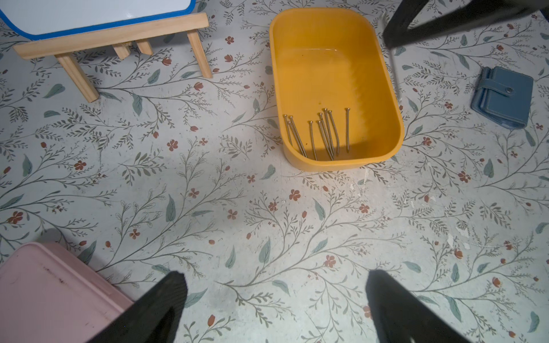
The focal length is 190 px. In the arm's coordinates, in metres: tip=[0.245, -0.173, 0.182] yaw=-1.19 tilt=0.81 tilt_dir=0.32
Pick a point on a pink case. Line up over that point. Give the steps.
Pink case: pixel (60, 303)
Where the gripper would land: (265, 256)
Error right in the picture ~ -0.218 m
Error up in the picture ~ -0.041 m
Picture right, in the arm's axes = (cos(yaw), sin(yaw)) = (cos(-1.19), sin(-1.19)) = (0.372, -0.928)
Picture up, in the arm's axes = (-sin(yaw), cos(yaw)) = (0.928, 0.372)
Move = error right * picture right + error up * picture up = -0.218 * (0.372, -0.928) + (-0.041) * (0.928, 0.372) = (-0.119, 0.187) m
Goal = tip + move = (0.245, -0.173) + (-0.119, 0.187) = (0.126, 0.014) m
Distance to move = sqrt((-0.119)**2 + 0.187**2) = 0.222 m
Lined up before moving (within 0.02 m)? 0.222 >= 0.02, so no
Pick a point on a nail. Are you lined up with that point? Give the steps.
Nail: pixel (309, 120)
Where the gripper would land: (265, 256)
Error right in the picture ~ 0.070 m
Error up in the picture ~ 0.193 m
Picture right, in the arm's axes = (cos(yaw), sin(yaw)) = (cos(-1.19), sin(-1.19)) = (0.372, -0.928)
Picture up, in the arm's axes = (-sin(yaw), cos(yaw)) = (0.928, 0.372)
Move = error right * picture right + error up * picture up = 0.070 * (0.372, -0.928) + 0.193 * (0.928, 0.372) = (0.205, 0.007) m
Goal = tip + move = (0.245, -0.173) + (0.205, 0.007) = (0.450, -0.166) m
Distance to move = sqrt(0.205**2 + 0.007**2) = 0.205 m
Lined up (within 0.02 m)? 0.205 >= 0.02, so no
